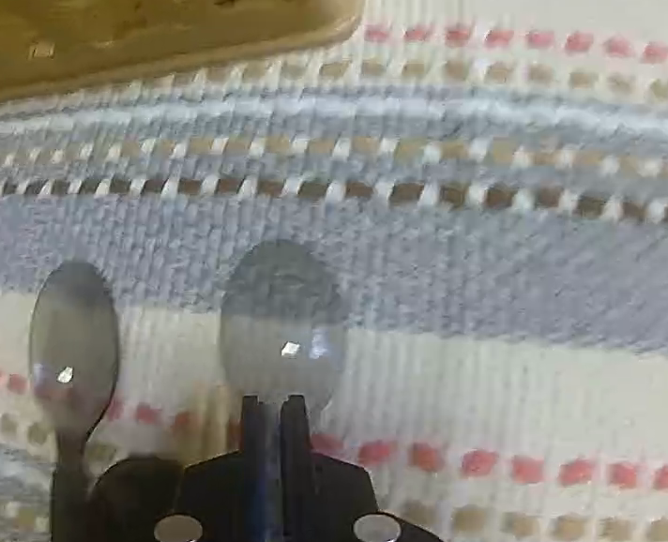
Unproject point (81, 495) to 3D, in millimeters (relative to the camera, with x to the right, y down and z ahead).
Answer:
(-74, 67, 150)

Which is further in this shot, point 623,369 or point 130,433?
point 130,433

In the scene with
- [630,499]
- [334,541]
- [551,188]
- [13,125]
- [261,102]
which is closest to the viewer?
[334,541]

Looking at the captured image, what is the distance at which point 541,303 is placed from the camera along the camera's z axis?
142mm

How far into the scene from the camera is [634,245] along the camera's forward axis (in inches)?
5.54

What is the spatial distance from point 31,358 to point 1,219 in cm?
5.7

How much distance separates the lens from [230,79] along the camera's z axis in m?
0.180

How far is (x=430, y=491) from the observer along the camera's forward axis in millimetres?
135

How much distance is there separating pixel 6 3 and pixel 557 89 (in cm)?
17.3

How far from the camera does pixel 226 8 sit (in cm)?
16.1

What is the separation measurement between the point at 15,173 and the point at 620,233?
8.02 inches

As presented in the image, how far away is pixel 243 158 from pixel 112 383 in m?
0.078

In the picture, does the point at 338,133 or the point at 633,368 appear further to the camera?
the point at 338,133

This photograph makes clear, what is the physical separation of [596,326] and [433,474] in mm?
56

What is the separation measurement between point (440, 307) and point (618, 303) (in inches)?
1.89

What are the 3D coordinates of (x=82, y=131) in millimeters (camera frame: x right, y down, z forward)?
(-89, -51, 189)

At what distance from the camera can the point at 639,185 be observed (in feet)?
0.474

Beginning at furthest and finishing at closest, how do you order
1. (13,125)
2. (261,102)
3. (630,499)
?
(13,125) → (261,102) → (630,499)

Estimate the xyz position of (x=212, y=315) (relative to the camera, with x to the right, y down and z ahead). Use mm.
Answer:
(-34, 12, 159)

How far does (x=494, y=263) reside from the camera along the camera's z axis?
0.147 m

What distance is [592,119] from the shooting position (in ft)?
0.500

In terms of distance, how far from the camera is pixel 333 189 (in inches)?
6.37
